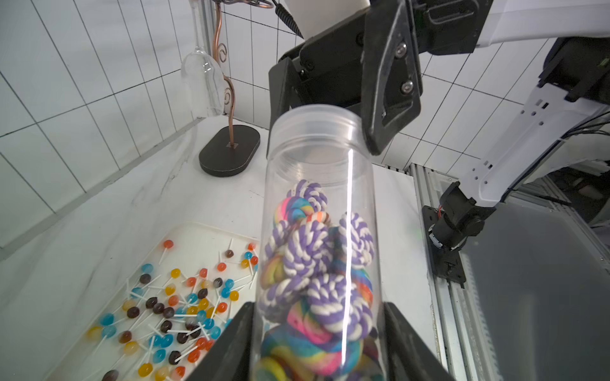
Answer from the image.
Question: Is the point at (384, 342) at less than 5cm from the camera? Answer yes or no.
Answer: no

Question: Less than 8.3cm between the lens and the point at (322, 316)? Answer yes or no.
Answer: yes

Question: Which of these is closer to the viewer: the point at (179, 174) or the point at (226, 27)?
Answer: the point at (179, 174)

